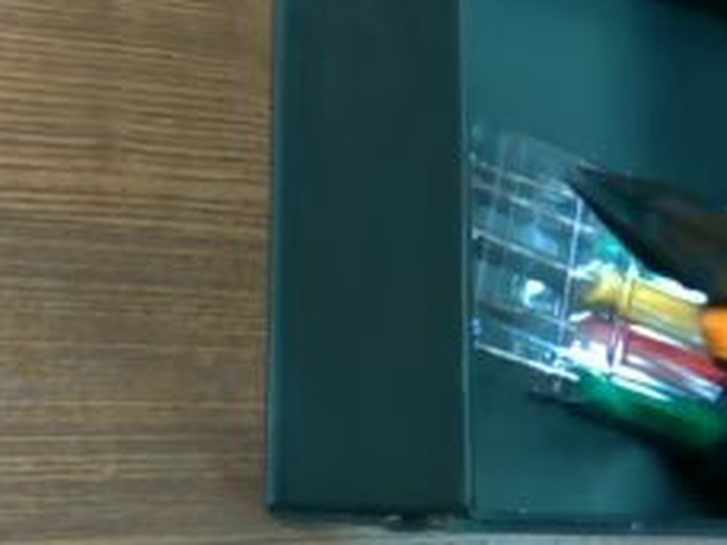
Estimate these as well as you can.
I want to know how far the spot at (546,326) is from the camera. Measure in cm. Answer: 31.3cm
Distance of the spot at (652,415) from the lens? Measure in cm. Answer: 33.0cm
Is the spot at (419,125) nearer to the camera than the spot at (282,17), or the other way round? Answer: the spot at (419,125)
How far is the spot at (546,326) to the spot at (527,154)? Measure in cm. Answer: 5.2cm
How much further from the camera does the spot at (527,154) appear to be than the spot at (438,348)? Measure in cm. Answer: 10.0cm
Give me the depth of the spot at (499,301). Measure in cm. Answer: 30.8cm
